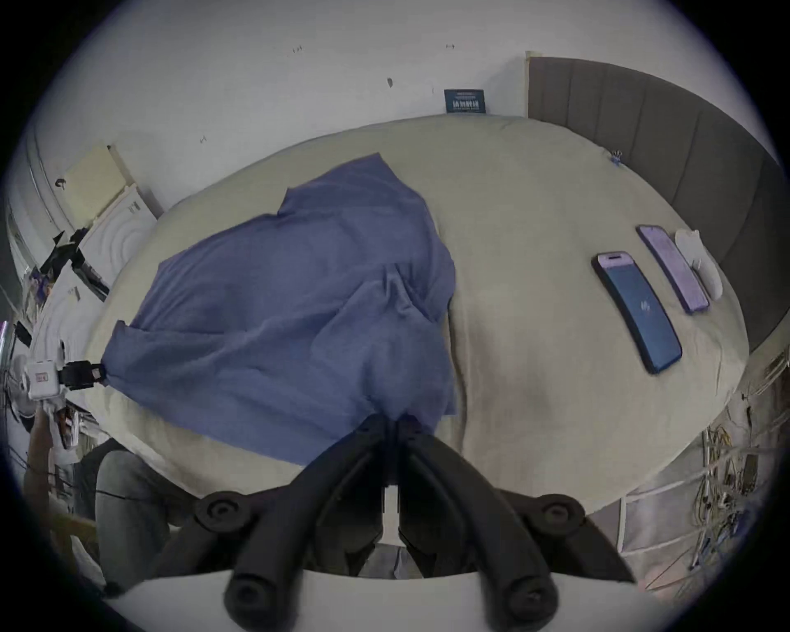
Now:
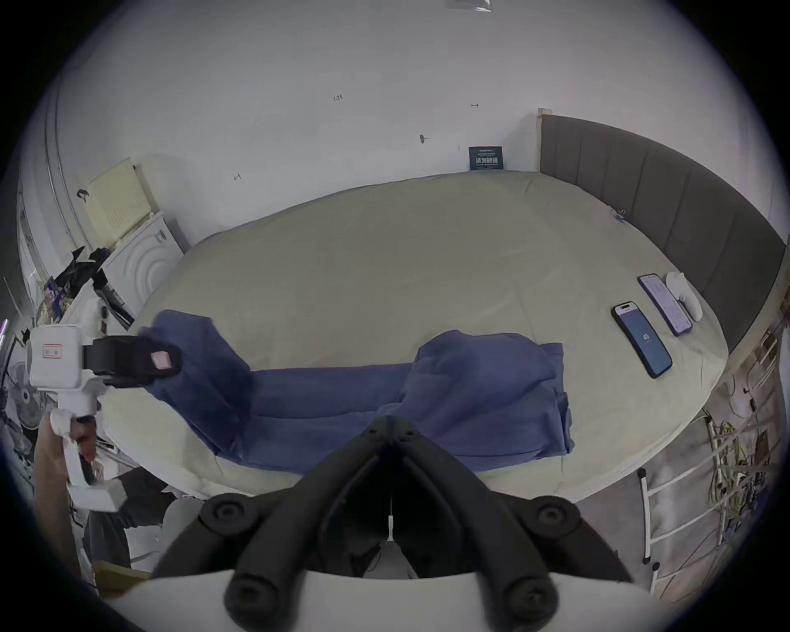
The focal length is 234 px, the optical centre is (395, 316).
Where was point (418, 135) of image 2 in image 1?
[385, 79]
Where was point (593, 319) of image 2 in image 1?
[557, 267]
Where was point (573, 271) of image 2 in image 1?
[537, 204]
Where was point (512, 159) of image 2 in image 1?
[495, 102]
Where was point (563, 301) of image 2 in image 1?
[509, 239]
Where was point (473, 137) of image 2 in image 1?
[448, 79]
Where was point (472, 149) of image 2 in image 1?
[448, 92]
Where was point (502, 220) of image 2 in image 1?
[455, 151]
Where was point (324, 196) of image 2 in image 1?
[286, 148]
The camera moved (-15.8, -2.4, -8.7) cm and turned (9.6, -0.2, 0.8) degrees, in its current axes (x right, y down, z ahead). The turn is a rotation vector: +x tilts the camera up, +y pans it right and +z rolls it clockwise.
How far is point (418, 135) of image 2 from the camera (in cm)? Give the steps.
In image 1: (385, 79)
Lens distortion: too large to triangulate
Depth by eye ~ 87.8 cm
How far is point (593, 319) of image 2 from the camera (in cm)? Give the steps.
In image 1: (557, 267)
Lens distortion: too large to triangulate
Depth by eye ~ 29.9 cm
